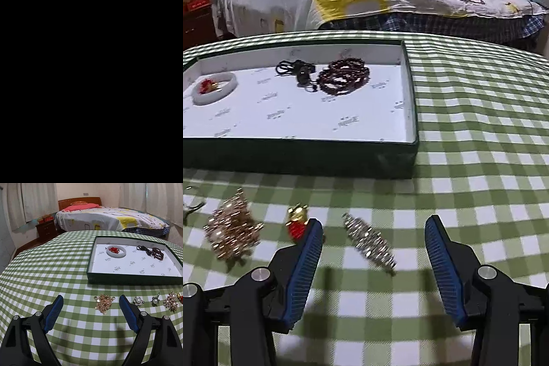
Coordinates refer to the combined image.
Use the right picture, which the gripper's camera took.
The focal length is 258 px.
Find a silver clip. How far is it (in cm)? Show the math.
Location: (368, 242)
Opposite edges: (359, 251), (379, 231)
Size in the image = √((379 - 359)² + (251 - 231)²) = 28 px
Physical size ≈ 1.7 cm
Depth = focal length × physical size / size in the image = 258 × 1.7 / 28 = 15.7 cm
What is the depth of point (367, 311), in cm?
12.1
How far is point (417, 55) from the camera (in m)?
0.38
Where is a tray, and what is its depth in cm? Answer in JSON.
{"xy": [271, 152], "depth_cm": 17.3}
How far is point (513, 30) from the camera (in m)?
1.05
